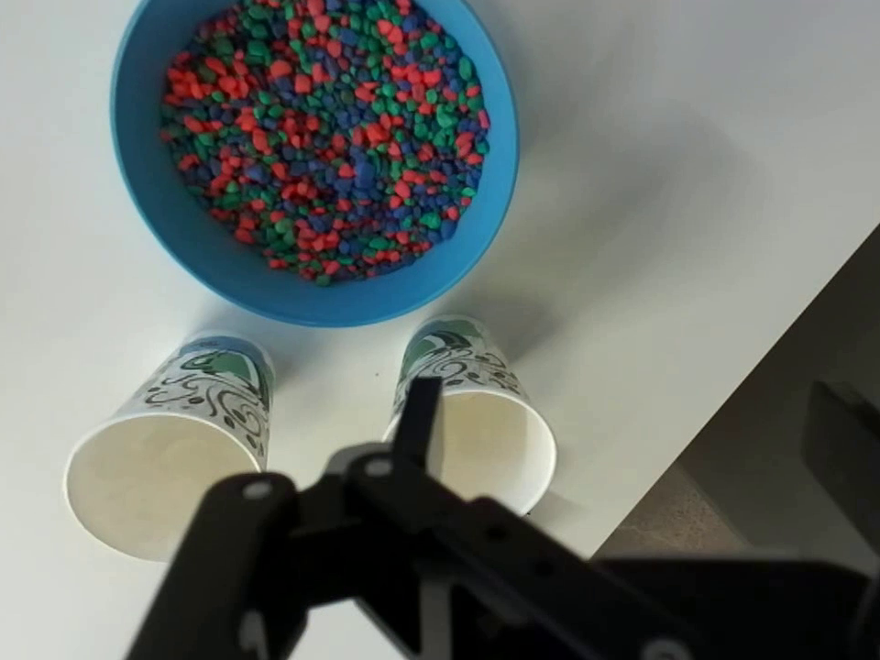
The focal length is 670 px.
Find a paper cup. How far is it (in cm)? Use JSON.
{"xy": [182, 438], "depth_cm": 39.2}
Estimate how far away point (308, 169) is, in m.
0.336
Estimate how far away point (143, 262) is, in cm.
37.4
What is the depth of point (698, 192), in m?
0.398
